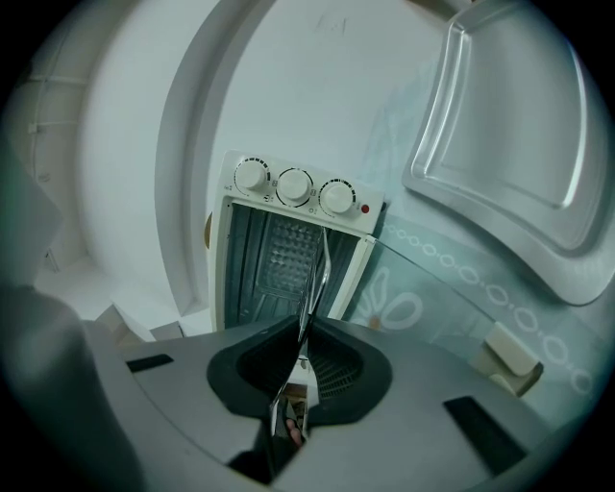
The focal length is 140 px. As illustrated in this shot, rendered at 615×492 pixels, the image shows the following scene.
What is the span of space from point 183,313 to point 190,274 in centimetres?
32.9

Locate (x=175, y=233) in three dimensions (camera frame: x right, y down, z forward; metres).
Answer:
(-0.626, -0.056, 0.548)

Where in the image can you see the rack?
[317,280]

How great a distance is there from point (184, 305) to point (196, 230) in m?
0.59

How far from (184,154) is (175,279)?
2.187 ft

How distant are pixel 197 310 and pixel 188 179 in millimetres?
792

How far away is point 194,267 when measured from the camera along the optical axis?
63.2 cm

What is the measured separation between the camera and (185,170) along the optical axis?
0.45 meters

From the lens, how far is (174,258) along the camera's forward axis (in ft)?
1.97

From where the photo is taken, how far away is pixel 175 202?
0.49 metres

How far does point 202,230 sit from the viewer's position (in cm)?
55.7

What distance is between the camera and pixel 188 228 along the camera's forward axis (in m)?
0.55

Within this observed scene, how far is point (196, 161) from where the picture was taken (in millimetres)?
442

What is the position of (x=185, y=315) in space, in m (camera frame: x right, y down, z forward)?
(-0.764, 0.448, 0.703)

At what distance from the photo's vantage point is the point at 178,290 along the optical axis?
2.266 ft
